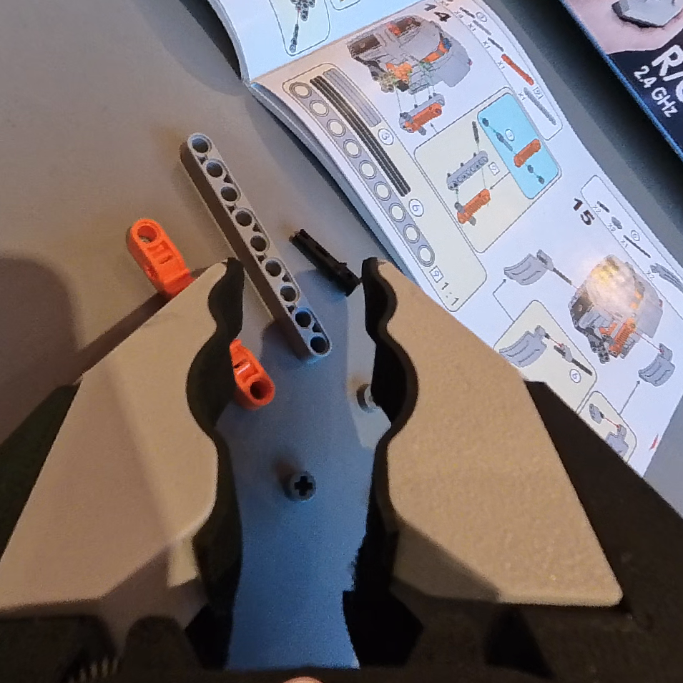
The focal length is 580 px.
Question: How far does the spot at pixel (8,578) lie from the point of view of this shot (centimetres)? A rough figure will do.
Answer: 6 cm

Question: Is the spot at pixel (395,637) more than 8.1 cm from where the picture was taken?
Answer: Yes

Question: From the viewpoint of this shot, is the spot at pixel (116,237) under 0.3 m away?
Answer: Yes

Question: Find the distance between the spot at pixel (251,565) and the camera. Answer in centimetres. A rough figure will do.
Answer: 14 cm

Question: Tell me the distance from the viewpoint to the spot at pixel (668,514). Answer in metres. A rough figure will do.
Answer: 0.08 m

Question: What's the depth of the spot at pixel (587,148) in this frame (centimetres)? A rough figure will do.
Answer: 25 cm

